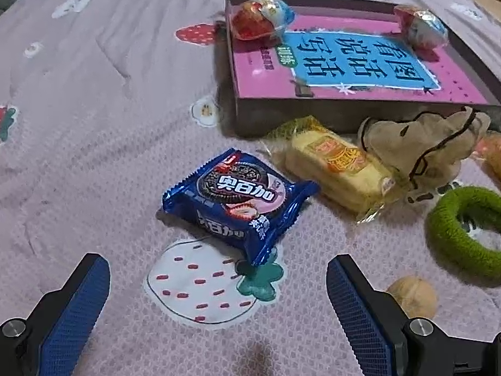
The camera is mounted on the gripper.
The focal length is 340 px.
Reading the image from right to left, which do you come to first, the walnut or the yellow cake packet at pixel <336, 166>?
The walnut
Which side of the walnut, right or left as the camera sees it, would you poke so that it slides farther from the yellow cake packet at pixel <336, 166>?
Left
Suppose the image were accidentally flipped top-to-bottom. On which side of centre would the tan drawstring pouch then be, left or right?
Right
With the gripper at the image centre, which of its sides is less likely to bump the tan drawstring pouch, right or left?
Left
